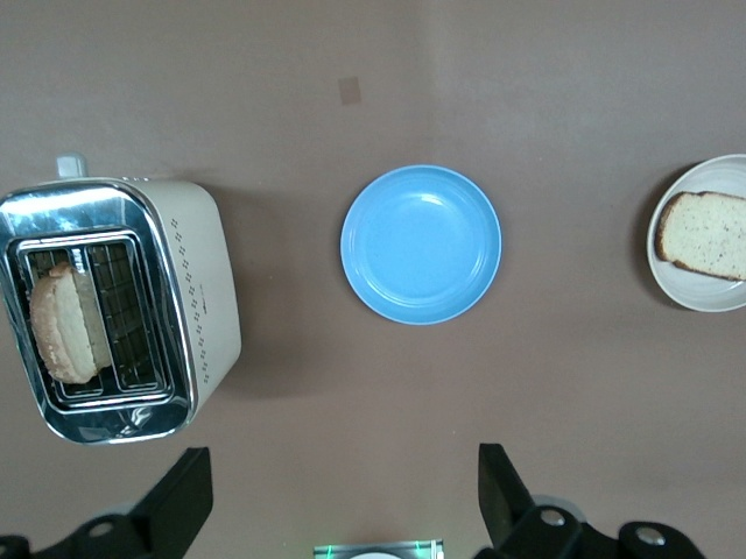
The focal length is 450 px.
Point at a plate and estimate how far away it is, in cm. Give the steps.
Pixel: (421, 247)
Opposite edges: (340, 245), (500, 245)
Apparent size = 500 − 340 = 160 px
Actual size ≈ 19.9 cm
Distance = focal length × actual size / apparent size = 450 × 19.9 / 160 = 56.0 cm
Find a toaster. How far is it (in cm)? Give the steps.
Pixel: (146, 239)
Opposite edges: (96, 178), (148, 438)
Apparent size = √((148 − 96)² + (438 − 178)²) = 265 px
Actual size ≈ 24.6 cm
Distance = focal length × actual size / apparent size = 450 × 24.6 / 265 = 41.8 cm
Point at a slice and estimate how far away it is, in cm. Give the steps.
Pixel: (701, 235)
Opposite edges: (700, 192), (700, 273)
Apparent size = 273 − 192 = 81 px
Actual size ≈ 10.3 cm
Distance = focal length × actual size / apparent size = 450 × 10.3 / 81 = 57.2 cm
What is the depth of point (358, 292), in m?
0.569
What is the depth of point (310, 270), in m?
0.584
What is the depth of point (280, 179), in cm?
55.9
